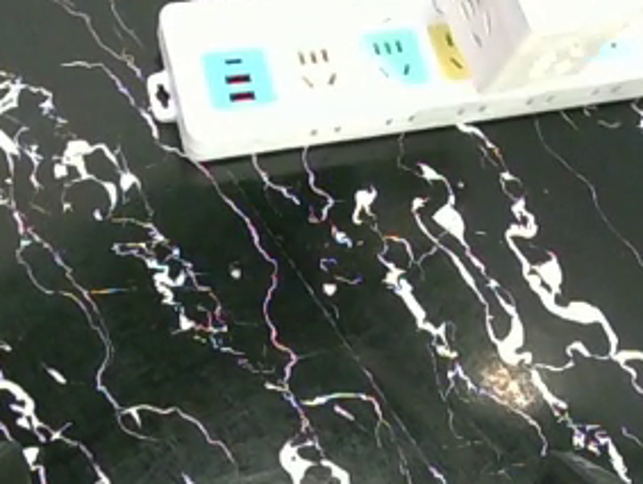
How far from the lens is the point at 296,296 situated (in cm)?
45.5

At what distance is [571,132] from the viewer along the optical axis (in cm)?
52.7

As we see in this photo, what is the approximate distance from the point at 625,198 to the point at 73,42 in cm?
31.9

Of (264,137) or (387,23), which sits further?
(387,23)

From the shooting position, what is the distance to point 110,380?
420 mm

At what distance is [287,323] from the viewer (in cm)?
44.9

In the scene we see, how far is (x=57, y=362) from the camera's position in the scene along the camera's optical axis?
1.372ft

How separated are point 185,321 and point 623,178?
266 millimetres

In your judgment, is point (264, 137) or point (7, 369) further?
point (264, 137)

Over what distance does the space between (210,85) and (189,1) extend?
0.079 m

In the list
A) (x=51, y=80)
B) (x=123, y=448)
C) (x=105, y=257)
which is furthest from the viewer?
(x=51, y=80)

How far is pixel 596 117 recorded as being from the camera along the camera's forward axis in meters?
0.535

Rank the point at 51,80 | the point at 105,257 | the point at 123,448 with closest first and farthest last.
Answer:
the point at 123,448, the point at 105,257, the point at 51,80

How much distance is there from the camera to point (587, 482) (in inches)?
4.97

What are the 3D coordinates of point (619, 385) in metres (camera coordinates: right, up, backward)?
(0.159, -0.077, -0.472)

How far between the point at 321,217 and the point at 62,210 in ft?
0.437

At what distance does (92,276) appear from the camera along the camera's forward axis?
1.437ft

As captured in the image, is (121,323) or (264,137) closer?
(121,323)

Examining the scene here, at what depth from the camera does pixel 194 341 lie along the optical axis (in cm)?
43.5

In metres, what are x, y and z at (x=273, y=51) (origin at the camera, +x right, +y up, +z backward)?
(-0.025, 0.097, -0.471)

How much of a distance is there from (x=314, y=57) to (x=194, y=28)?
63 mm

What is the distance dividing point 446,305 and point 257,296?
0.328 ft

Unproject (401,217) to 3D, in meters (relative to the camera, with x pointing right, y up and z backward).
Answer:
(0.042, 0.012, -0.484)
